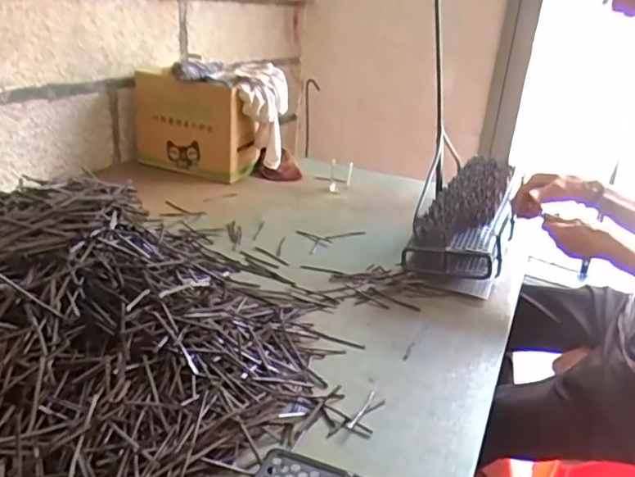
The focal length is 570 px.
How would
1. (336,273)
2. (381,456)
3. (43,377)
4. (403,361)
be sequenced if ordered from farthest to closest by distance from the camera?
1. (336,273)
2. (403,361)
3. (381,456)
4. (43,377)

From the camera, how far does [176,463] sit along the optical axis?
53.4cm

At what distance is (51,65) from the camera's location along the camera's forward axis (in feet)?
4.30

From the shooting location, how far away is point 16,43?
121.4 cm

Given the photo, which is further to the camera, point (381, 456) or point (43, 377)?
point (381, 456)

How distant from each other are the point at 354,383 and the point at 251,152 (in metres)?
0.94

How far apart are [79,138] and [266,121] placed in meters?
0.47

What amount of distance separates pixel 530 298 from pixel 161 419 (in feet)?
2.86

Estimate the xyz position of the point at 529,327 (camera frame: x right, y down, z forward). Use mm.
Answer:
(453, 190, 1213)

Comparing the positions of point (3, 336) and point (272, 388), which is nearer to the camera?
point (3, 336)

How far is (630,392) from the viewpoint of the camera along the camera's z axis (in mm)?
828

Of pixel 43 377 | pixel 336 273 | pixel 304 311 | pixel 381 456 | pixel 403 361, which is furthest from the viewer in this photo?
pixel 336 273

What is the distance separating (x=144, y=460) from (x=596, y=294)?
0.98 meters

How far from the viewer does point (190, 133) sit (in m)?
1.48

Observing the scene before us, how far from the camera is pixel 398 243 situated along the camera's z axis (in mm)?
1180

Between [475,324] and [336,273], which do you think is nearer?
[475,324]

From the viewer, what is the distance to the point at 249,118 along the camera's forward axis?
145.0cm

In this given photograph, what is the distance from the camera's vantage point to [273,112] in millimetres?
1460

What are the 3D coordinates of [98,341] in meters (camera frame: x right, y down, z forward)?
(-0.241, 0.113, 0.624)

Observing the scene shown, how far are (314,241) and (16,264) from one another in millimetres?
638

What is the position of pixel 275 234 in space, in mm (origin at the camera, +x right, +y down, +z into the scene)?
(-91, -8, 1229)

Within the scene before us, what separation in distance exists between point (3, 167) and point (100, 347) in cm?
82.1

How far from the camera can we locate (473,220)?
1.02m
